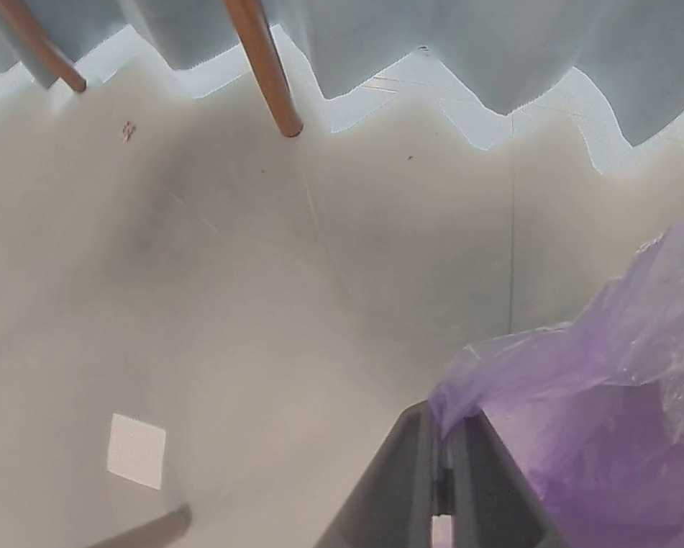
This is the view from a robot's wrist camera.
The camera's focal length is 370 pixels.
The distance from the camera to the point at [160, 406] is 370 millimeters.
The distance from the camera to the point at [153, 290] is 396 millimeters.
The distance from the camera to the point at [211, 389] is 368 millimeters.
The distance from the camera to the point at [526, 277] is 358 millimeters.
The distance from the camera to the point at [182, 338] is 382 millimeters.
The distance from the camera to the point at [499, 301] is 357 millimeters.
